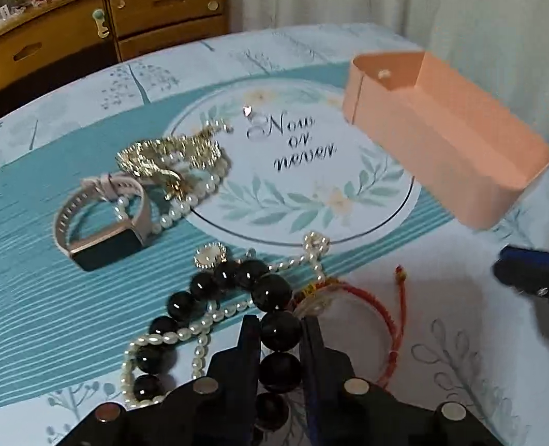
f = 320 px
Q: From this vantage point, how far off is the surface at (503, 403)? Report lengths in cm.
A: 12.3
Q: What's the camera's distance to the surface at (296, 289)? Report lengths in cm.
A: 16.6
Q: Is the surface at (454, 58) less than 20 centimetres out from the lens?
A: No.
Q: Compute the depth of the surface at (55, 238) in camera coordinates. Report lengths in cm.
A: 15.7
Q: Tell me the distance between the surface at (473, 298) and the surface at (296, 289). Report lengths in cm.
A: 11.1
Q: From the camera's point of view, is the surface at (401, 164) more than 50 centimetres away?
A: No.
